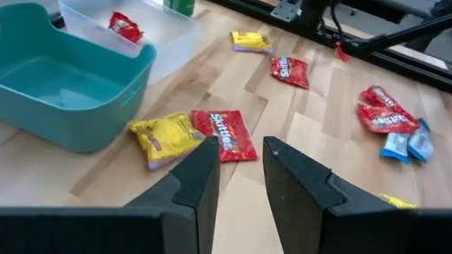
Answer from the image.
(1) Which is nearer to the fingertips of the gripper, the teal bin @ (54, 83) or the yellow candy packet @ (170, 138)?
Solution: The yellow candy packet.
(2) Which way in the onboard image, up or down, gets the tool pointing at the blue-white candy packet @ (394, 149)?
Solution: Down.
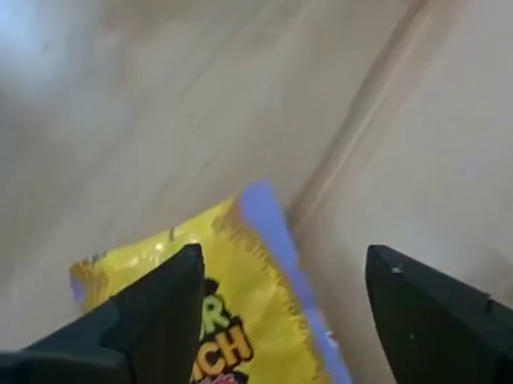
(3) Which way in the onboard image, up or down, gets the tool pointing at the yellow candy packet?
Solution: Down.
